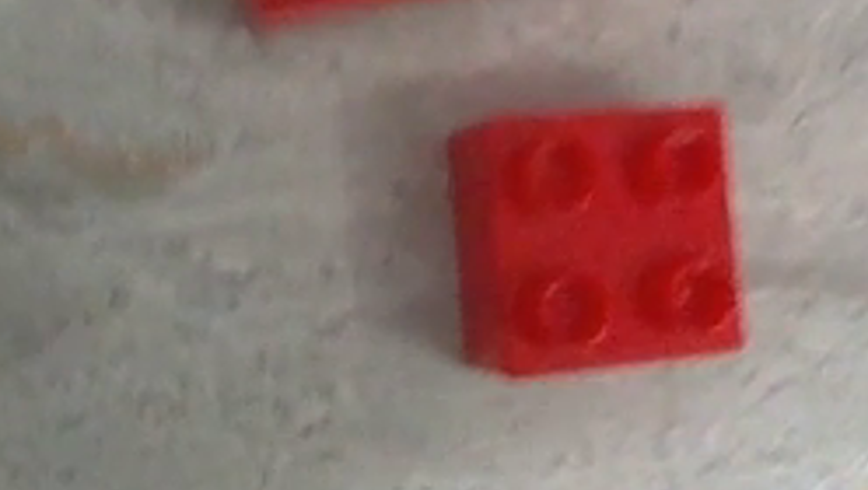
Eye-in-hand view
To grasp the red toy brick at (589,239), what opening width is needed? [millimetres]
34

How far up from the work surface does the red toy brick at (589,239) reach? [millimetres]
22

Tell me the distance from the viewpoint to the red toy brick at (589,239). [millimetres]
168

